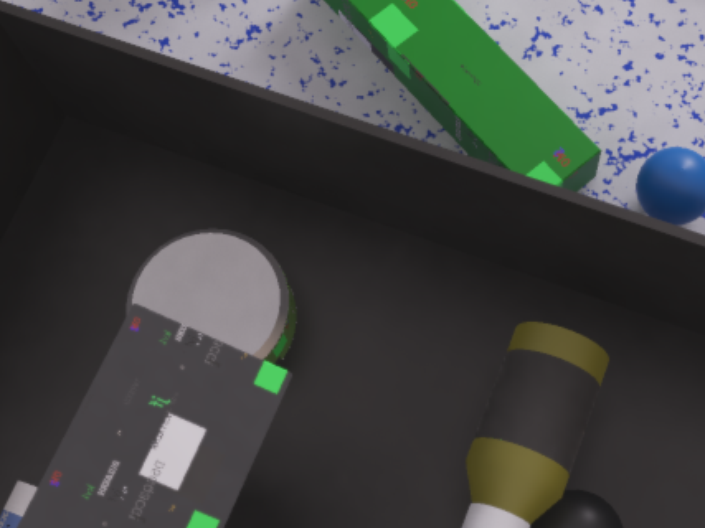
point (532, 101) z distance from camera - 65.1 cm
depth reading for point (534, 348) - 56.9 cm
measured depth of the can at (220, 291) - 63.0 cm
depth at the box at (444, 55) - 66.6 cm
camera depth of point (357, 462) - 62.8 cm
point (405, 98) depth - 70.0 cm
